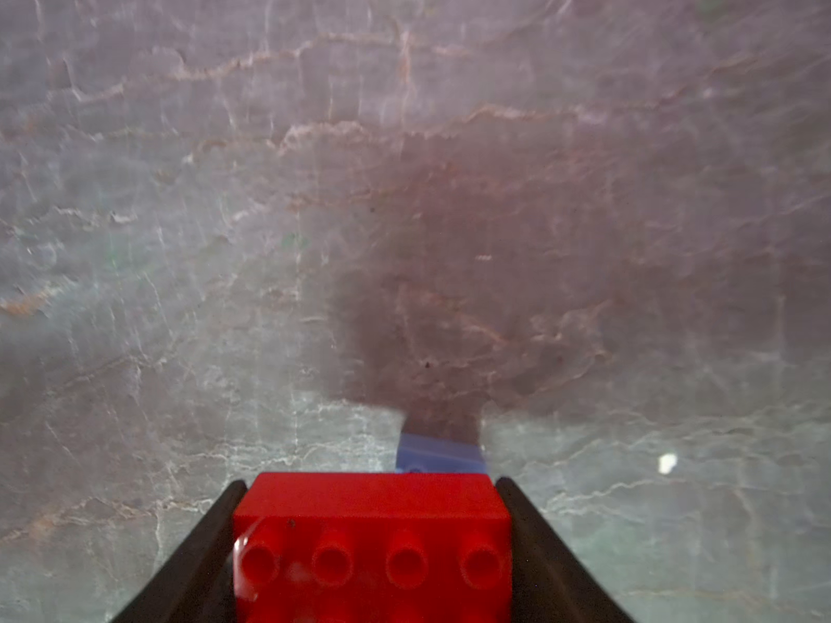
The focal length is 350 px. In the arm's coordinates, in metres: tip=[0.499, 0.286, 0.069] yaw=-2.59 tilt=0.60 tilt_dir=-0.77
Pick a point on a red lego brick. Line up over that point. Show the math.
Red lego brick: pixel (355, 548)
Where the gripper would land: (374, 503)
Gap right in the picture ≈ 0.000 m
Gap up in the picture ≈ 0.002 m
Picture right, in the arm's axes = (cos(yaw), sin(yaw)) = (cos(-2.59), sin(-2.59)) = (-0.852, -0.524)
Picture up, in the arm's axes = (-sin(yaw), cos(yaw)) = (0.524, -0.852)
Move = gap right × picture right + gap up × picture up = 0.000 × (-0.852, -0.524) + 0.002 × (0.524, -0.852) = (0.001, -0.002) m
Goal = tip + move = (0.499, 0.286) + (0.001, -0.002) = (0.500, 0.284) m
Distance to move = √(0.001² + (-0.002)²) = 0.002 m
Lined up to begin with (within 0.02 m)? 0.002 < 0.02, so yes
